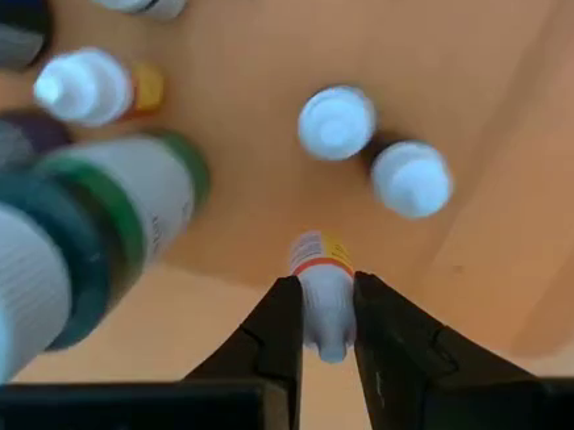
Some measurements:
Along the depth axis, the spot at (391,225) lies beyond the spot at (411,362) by 8.3 cm.
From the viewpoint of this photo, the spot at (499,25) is 12.6 cm away.
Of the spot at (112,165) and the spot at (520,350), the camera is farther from the spot at (520,350).
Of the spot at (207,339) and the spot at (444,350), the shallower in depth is the spot at (444,350).
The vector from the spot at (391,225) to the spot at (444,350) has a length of 8.4 cm.
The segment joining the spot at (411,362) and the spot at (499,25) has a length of 10.9 cm.
